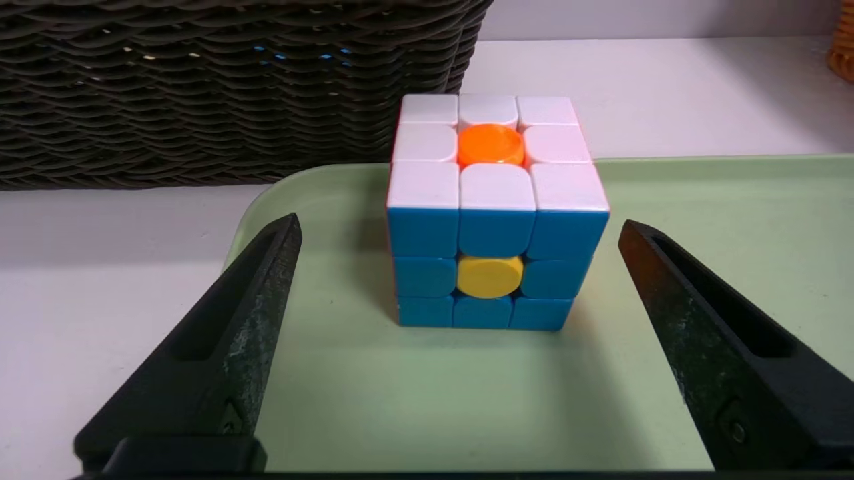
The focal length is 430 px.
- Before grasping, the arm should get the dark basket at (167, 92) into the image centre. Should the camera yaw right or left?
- Left
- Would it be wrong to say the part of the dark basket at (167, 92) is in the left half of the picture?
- No
